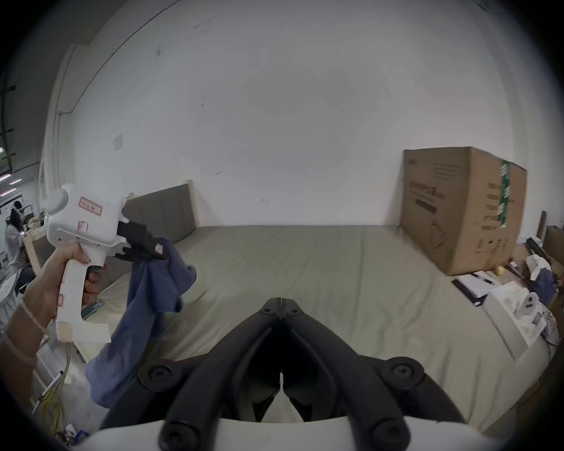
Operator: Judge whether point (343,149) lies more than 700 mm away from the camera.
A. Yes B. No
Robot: A
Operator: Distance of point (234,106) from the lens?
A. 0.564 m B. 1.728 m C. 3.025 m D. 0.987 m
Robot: D
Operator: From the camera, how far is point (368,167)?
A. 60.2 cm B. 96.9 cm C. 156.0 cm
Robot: B
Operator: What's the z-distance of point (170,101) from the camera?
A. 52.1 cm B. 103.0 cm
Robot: B
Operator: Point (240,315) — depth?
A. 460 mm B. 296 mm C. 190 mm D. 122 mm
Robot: A
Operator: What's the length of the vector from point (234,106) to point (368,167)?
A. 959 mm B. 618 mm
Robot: A
